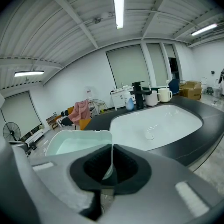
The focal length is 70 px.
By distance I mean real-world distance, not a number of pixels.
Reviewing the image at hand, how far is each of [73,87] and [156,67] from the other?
4024 millimetres

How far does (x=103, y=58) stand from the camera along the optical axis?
93.10 inches

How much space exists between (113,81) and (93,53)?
157.7 centimetres

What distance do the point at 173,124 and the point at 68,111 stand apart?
3.938 meters

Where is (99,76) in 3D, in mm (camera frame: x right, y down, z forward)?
(-565, -1552, 2644)

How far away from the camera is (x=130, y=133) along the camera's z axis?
272mm

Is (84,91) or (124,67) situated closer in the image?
(124,67)

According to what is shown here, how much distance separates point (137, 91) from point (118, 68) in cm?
280.1

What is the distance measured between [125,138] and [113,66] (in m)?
3.097

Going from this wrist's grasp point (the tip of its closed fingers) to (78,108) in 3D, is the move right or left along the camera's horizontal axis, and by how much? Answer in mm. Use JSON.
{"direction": "left", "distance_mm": 1224}

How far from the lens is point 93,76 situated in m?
2.646

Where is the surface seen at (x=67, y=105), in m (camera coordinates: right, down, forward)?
(-2.462, -0.373, 3.224)

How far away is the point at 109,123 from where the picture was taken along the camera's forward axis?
0.391 meters

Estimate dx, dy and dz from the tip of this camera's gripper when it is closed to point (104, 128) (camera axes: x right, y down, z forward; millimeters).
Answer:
(-34, 36, 244)

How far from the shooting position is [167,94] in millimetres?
360

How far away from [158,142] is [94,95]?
3039 mm

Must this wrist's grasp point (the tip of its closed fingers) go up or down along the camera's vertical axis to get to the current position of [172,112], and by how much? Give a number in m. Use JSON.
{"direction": "up", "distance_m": 0.052}

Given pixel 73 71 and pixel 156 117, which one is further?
pixel 73 71

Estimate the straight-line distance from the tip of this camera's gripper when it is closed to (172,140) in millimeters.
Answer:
214

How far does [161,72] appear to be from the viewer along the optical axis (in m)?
2.331

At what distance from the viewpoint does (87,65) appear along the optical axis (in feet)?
8.180

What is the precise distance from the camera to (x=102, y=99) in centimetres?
298.6

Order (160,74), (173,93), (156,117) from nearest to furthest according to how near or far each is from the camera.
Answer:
(156,117) < (173,93) < (160,74)

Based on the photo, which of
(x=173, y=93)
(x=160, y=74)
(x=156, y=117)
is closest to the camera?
(x=156, y=117)

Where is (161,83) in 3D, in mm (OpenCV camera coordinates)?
(2321, -1350, 2509)

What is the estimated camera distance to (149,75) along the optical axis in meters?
2.512
